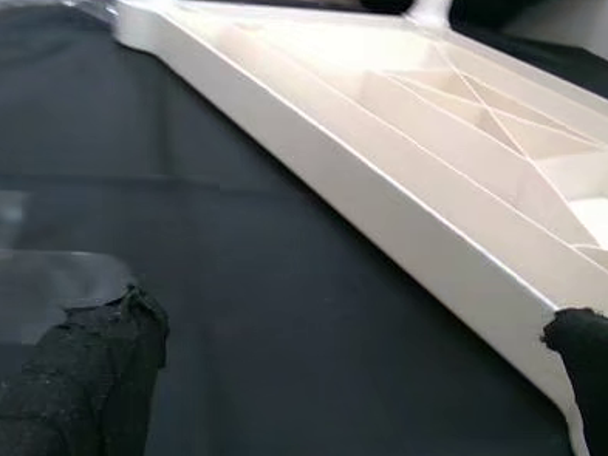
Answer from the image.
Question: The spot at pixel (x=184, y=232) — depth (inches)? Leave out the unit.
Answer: 12.1

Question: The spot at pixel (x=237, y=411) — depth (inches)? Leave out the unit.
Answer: 8.5

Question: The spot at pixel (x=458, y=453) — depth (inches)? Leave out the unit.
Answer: 8.6

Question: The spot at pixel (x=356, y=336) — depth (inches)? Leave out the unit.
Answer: 10.4

